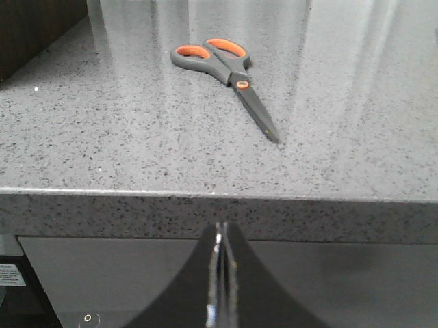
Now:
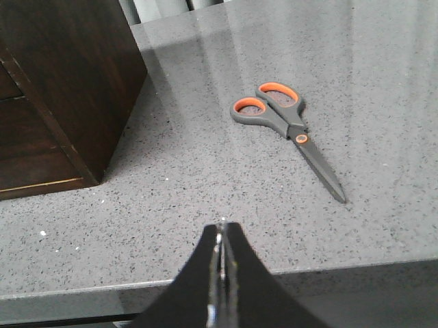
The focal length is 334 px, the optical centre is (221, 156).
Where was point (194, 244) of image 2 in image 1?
[92, 159]
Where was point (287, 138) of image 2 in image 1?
[228, 85]
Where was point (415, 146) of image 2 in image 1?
[354, 109]
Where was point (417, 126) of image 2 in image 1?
[358, 95]
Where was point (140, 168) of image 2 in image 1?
[48, 85]
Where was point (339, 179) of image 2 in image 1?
[274, 124]
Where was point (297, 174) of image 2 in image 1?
[231, 115]
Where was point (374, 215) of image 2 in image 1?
[305, 156]
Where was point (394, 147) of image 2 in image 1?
[334, 107]
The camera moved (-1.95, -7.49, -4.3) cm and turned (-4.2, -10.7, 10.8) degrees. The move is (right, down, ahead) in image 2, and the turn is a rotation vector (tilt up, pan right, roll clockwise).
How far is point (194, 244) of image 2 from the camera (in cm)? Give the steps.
In image 1: (92, 159)
Lens distortion: small
Without the rotation = (92, 159) rotated by (4.2, 10.7, -10.8) degrees = (160, 152)
Disparity in y = 152 - 244 = -92 px
Pixels from centre = 152 - 156 = -4 px
Depth = (focal length * move down - pixels from centre * move ahead) / disparity = (334 * (-7.49) - (-4) * (-4.3)) / (-92) = (-2501.66 - 17.2) / (-92) = -2518.86 / (-92) = 27.4 cm
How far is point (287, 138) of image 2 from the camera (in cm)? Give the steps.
In image 1: (228, 85)
Lens distortion: small
Without the rotation = (228, 85) rotated by (4.2, 10.7, -10.8) degrees = (275, 51)
Disparity in y = 51 - 138 = -87 px
Pixels from centre = 51 - 156 = -105 px
Depth = (focal length * move down - pixels from centre * move ahead) / disparity = (334 * (-7.49) - (-105) * (-4.3)) / (-87) = (-2501.66 - 451.5) / (-87) = -2953.16 / (-87) = 33.9 cm
